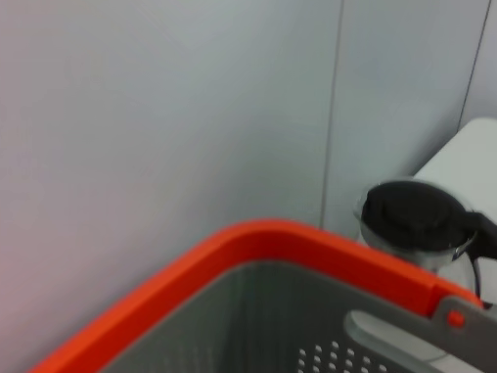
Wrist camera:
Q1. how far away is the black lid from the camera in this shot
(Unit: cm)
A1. about 45.0 cm

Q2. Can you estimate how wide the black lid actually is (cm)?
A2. about 7.2 cm

